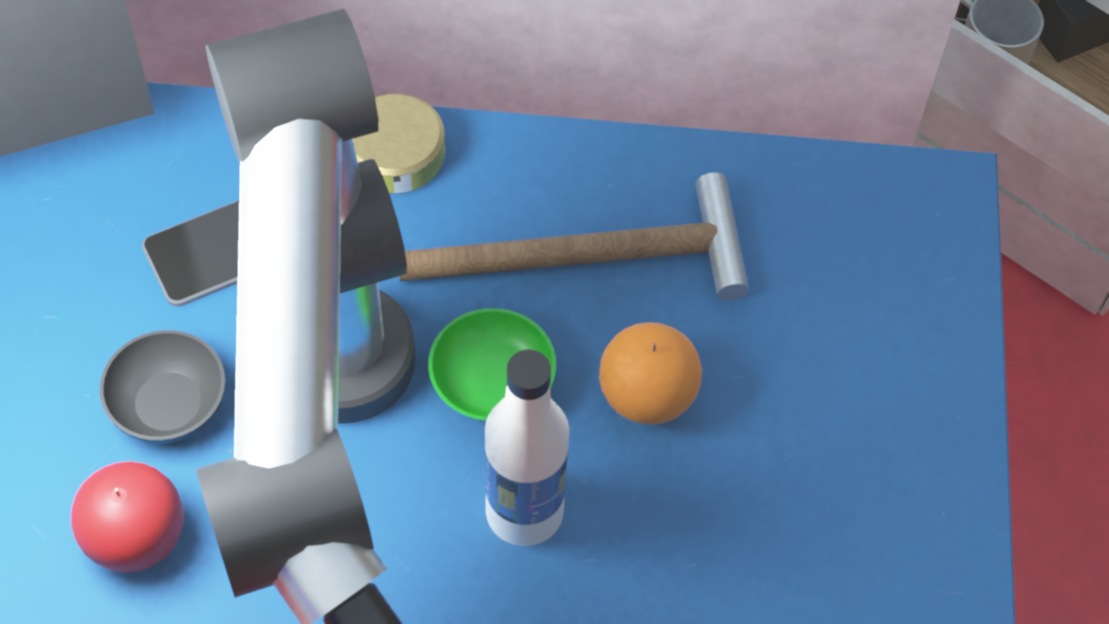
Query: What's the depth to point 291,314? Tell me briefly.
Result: 124 cm or so.
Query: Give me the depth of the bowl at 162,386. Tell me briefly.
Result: 151 cm from the camera.
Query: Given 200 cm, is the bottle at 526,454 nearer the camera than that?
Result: Yep
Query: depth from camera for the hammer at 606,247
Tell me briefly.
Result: Approximately 157 cm.
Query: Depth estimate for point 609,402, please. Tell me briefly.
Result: I'd say 149 cm.
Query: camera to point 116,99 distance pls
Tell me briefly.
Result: The camera is 153 cm from point 116,99.
